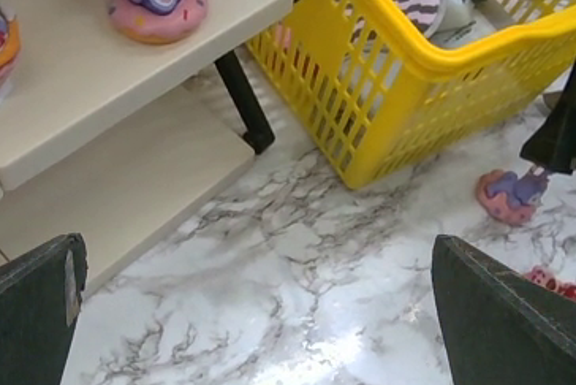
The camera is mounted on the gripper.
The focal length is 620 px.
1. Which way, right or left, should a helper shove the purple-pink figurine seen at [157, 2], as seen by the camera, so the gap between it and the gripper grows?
Left.
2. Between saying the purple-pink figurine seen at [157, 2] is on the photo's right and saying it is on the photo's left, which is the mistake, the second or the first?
The first.
